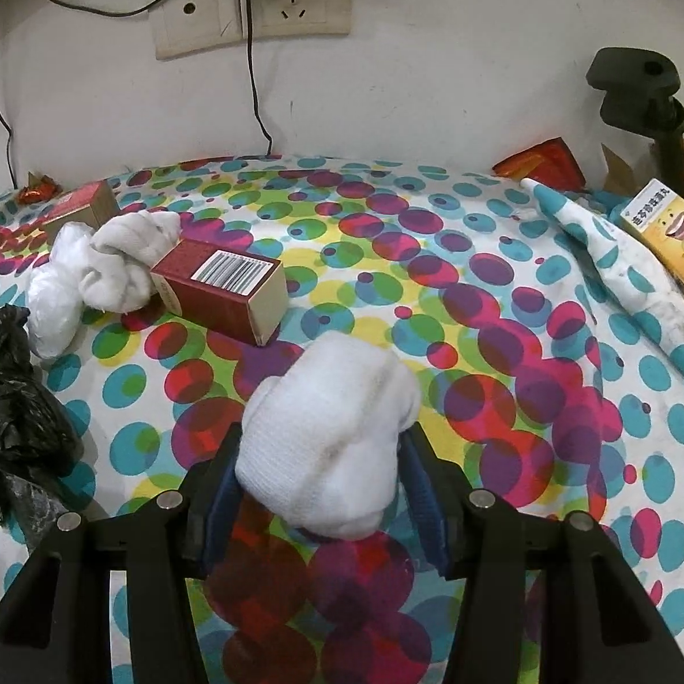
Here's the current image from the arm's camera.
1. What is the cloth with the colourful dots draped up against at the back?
a pale wall
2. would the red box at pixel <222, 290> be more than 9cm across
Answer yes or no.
no
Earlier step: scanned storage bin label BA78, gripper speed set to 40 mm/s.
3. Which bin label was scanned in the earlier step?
BA78
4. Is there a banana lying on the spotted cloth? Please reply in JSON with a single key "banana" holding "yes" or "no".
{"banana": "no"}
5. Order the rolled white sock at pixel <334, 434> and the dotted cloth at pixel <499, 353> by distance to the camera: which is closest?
the rolled white sock
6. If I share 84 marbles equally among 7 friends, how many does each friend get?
Each friend gets 12 marbles.
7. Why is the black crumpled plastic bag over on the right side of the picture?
It's on the left side, actually.
